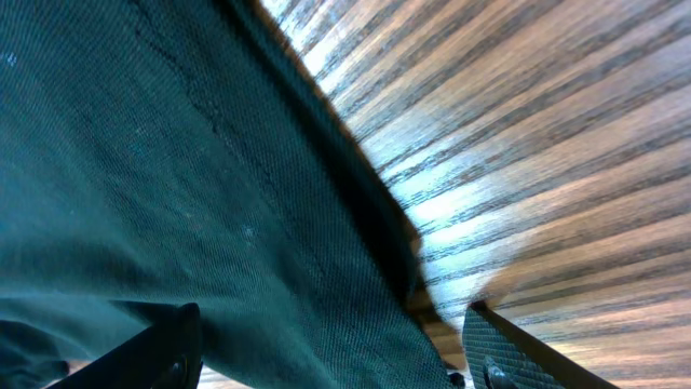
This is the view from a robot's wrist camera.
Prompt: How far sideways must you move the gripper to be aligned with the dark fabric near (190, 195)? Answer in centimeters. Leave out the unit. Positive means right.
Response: -4.3

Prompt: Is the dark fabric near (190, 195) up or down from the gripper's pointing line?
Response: up

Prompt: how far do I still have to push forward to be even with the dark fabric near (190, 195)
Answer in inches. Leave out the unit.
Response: 0.7

